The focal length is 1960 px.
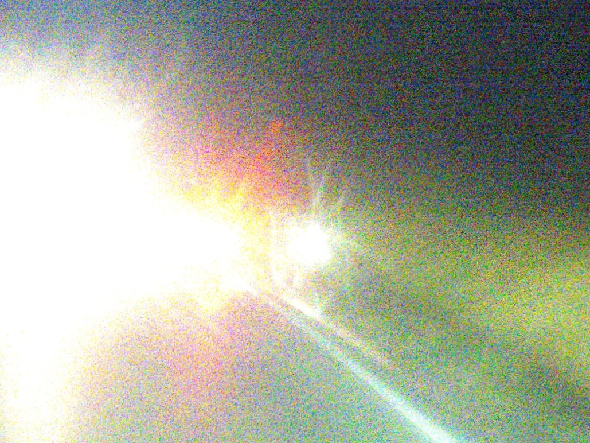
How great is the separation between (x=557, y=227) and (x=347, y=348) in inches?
274

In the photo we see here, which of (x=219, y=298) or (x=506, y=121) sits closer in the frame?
(x=219, y=298)

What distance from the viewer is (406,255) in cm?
3262

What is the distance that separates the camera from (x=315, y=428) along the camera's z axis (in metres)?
13.5

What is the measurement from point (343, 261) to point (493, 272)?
7.83 m

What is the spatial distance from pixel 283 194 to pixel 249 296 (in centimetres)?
137

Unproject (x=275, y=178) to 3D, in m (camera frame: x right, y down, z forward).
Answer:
(-0.25, -0.54, 25.19)

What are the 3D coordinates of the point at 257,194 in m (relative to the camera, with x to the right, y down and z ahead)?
(-0.48, -0.35, 25.21)

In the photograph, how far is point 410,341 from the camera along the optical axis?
1864 centimetres

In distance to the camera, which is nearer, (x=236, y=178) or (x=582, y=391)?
(x=582, y=391)

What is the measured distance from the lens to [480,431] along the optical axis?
41.3ft

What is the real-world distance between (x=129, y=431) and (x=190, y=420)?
3.23 ft

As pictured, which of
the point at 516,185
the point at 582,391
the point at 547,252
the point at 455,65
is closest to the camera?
the point at 582,391

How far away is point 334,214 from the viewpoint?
106 feet

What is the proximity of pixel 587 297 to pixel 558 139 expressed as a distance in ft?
59.6

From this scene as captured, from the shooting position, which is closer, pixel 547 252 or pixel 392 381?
pixel 392 381

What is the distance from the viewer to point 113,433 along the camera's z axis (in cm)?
1249

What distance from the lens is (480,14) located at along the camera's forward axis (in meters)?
42.9

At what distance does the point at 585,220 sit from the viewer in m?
25.6

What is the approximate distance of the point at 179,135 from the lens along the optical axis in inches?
994

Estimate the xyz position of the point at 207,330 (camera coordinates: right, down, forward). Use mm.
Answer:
(-1132, 1396, 25280)

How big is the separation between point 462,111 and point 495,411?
31.9 metres

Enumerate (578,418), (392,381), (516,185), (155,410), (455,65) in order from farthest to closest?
(455,65) → (516,185) → (392,381) → (155,410) → (578,418)
